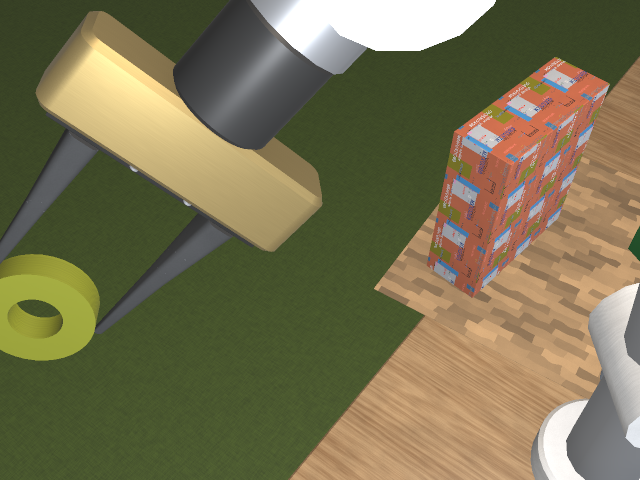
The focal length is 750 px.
Is the spot at 452,269 farther from the camera than the box at 512,173? True or false? true
what is distance of the spot at 464,50 to the camera
No need to be exact. ~2.26 m
Is it the case that the spot at 145,176 lies farther from the camera than the spot at 630,466? True or false? false
Determine whether the spot at 4,277 is positioned farther from the camera than the spot at 445,102. True or false? false
In three-dimensional space, how far apart are the box at 512,173 and the spot at 145,176? No need to be exact. ~0.39 m
Along the viewing direction, how far away is the spot at 591,87? No need to be exact. ~0.74 m
